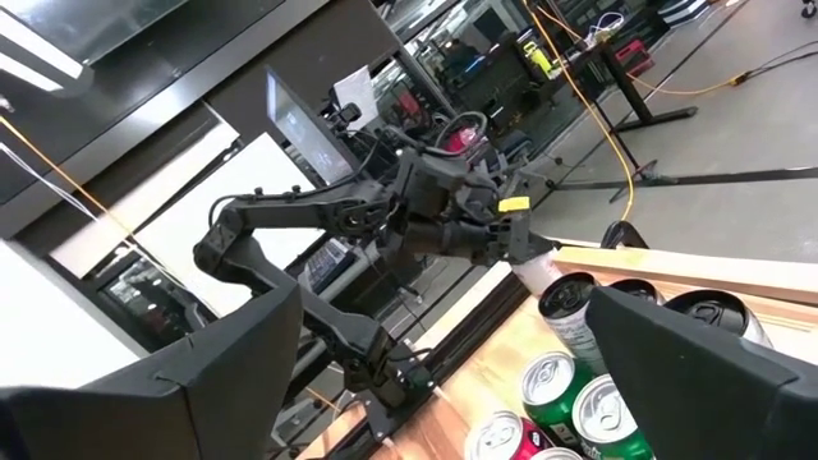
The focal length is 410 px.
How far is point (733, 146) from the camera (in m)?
2.183
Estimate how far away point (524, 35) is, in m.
2.411
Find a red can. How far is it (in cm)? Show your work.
Pixel: (506, 438)
Edges: (469, 435), (543, 435)
Size in the image = 543 − 469 = 74 px
Real size ≈ 6.1 cm
Distance = focal length × real size / size in the image = 410 × 6.1 / 74 = 33.8 cm
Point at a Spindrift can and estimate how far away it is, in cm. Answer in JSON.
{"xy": [711, 306], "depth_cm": 24.6}
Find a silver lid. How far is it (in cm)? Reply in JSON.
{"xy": [550, 371], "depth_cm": 34.3}
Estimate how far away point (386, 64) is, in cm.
347.9
